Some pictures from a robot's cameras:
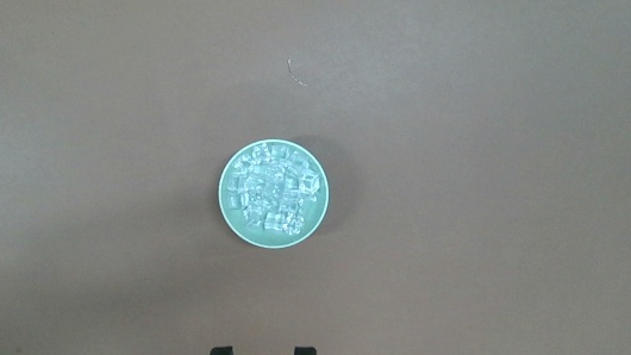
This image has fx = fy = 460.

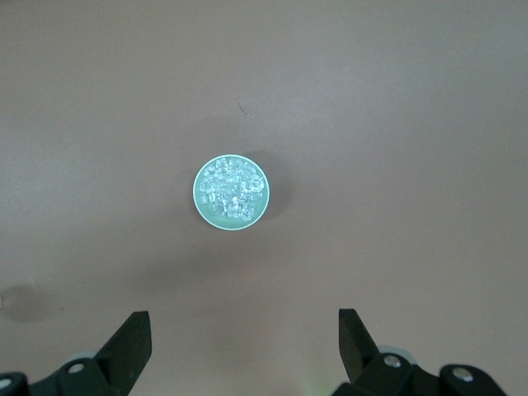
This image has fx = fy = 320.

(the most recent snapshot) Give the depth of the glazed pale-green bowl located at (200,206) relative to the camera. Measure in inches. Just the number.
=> 22
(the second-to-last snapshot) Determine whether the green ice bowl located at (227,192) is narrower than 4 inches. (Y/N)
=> N.
